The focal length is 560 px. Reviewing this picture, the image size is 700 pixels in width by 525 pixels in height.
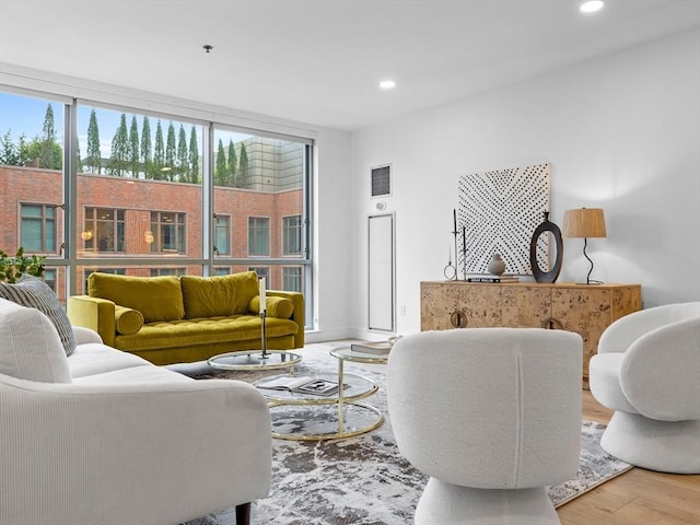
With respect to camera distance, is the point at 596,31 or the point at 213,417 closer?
the point at 213,417

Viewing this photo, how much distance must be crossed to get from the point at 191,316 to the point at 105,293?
754mm

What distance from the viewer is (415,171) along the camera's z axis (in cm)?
609

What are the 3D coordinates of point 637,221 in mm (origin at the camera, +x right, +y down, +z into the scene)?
(2202, -315, 4270)

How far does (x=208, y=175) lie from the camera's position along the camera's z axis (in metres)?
5.80

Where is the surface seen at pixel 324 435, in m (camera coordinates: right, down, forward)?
(-0.13, 0.90, 2.88)

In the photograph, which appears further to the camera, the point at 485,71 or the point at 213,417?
the point at 485,71

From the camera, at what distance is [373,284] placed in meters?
6.60

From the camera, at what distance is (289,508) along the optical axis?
6.83 ft

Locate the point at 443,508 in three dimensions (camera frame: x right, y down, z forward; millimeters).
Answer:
(310, 815, 1847)

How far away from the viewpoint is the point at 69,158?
494cm

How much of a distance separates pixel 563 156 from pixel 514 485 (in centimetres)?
373

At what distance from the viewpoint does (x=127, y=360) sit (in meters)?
2.77

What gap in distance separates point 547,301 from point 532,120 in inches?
67.8

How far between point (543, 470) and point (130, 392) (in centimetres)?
120

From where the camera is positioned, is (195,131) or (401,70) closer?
(401,70)

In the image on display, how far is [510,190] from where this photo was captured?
5.10m

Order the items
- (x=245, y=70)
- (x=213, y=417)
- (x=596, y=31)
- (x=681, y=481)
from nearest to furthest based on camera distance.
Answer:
(x=213, y=417) < (x=681, y=481) < (x=596, y=31) < (x=245, y=70)

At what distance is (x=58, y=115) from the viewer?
492 cm

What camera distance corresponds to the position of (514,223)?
5.05m

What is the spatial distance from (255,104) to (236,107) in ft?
0.79

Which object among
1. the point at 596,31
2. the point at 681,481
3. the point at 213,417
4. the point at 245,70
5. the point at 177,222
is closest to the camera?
the point at 213,417

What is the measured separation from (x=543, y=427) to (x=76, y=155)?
15.5 feet
